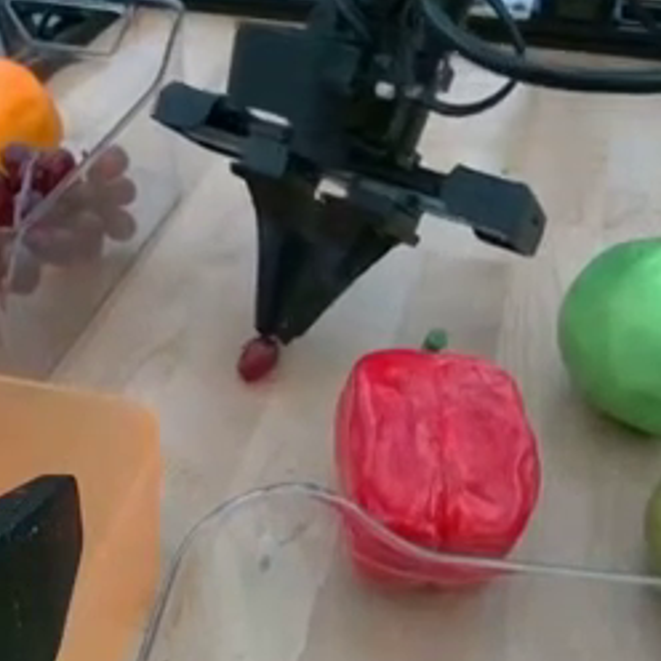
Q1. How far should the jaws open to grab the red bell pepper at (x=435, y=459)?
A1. 7 centimeters

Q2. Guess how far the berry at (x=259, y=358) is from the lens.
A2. 39 centimeters

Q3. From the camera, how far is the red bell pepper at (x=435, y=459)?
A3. 28 centimeters

